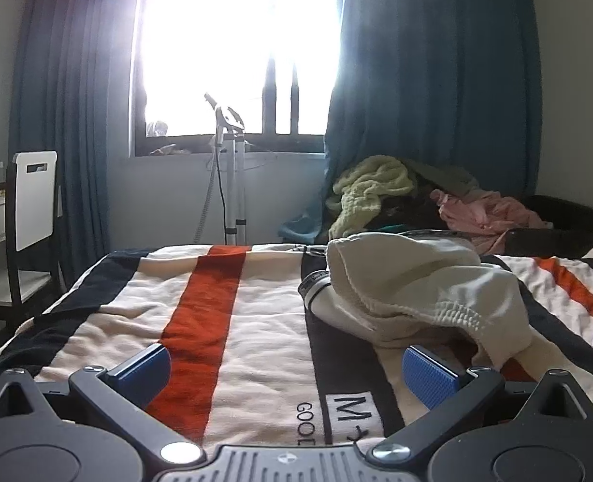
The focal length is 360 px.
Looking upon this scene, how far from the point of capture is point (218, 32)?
1826 mm

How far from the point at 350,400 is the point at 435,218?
1306 mm

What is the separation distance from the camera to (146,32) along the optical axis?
1.748m

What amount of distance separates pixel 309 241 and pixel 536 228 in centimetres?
103.5

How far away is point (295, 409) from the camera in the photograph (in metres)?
0.352

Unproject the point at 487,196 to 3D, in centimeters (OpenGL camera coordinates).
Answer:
(94.9, 23.0, -160.3)

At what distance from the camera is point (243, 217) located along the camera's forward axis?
186.0cm

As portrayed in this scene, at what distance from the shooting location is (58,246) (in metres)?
1.514

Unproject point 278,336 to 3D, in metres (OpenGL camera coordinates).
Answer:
(-0.025, -0.137, -0.503)

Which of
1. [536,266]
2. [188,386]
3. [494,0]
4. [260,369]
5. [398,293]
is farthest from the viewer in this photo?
[494,0]

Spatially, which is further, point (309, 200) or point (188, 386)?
point (309, 200)

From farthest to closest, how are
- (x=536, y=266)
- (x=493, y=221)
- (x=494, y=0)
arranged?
1. (x=494, y=0)
2. (x=493, y=221)
3. (x=536, y=266)

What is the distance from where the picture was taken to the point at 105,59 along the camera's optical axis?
159.1cm

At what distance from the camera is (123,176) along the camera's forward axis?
180.4cm

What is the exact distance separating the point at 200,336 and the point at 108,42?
6.199 feet

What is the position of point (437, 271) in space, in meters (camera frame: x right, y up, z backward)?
(0.211, -0.044, -0.509)

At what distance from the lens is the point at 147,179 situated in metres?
1.824

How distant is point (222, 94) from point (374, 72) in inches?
33.91

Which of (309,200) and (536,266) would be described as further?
(309,200)

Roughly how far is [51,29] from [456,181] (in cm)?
239.6

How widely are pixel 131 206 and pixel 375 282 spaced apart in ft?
5.629

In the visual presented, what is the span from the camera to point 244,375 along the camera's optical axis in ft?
1.318

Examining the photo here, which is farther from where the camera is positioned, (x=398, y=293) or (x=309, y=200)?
(x=309, y=200)
